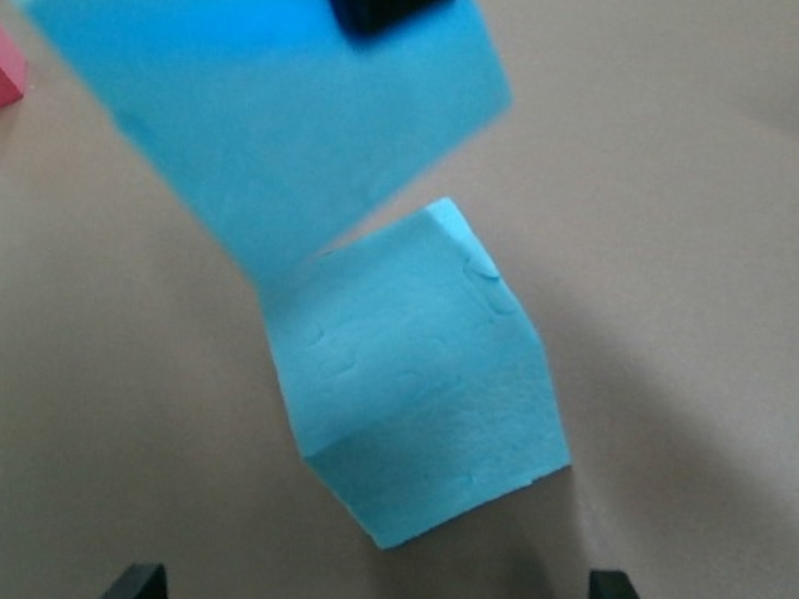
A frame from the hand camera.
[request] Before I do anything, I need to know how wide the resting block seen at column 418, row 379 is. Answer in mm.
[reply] 61 millimetres
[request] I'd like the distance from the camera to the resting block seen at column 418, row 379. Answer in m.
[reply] 0.165 metres
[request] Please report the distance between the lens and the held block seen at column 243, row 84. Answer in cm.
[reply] 14.0 centimetres
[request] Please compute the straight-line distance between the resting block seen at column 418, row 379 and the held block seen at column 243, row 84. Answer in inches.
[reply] 2.9 inches
